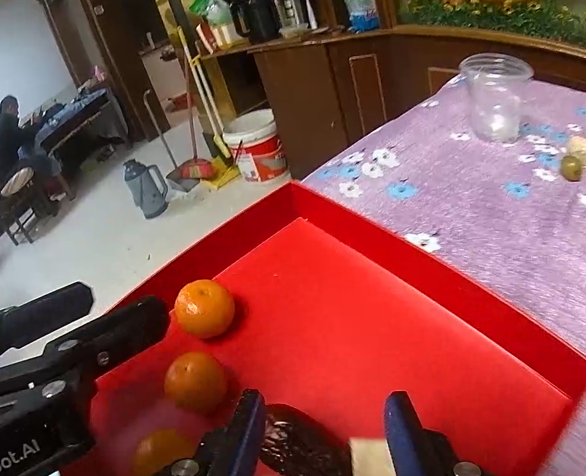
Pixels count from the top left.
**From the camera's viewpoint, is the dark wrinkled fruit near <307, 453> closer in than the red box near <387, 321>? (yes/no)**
yes

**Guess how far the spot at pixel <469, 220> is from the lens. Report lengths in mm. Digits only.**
257

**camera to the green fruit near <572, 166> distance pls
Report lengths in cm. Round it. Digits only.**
26

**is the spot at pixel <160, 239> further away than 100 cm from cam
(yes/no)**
yes

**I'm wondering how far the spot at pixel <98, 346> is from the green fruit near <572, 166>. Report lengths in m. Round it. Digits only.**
0.37

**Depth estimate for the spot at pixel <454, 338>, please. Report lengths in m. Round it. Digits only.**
0.18

